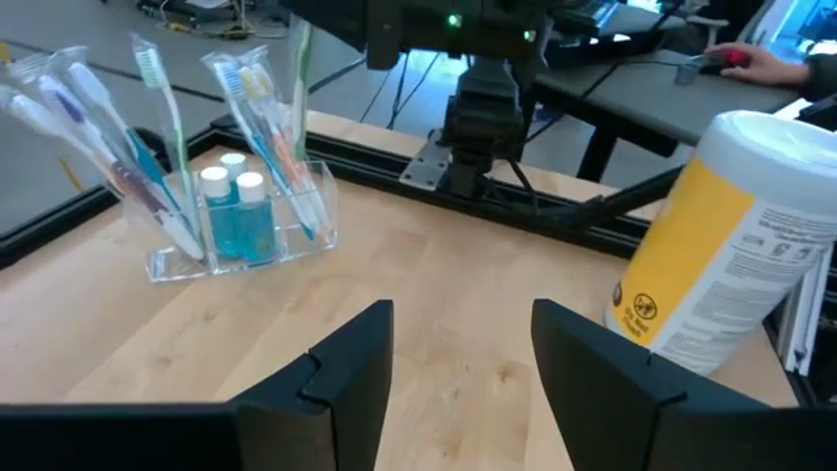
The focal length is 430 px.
The horizontal offset in the image from the tool tip to the yellow-and-white canister seen at x=714, y=242 is 20.1 centimeters right.
The approach-axis offset between the TCP and the yellow-and-white canister seen at x=714, y=242 is 18.9 centimeters.
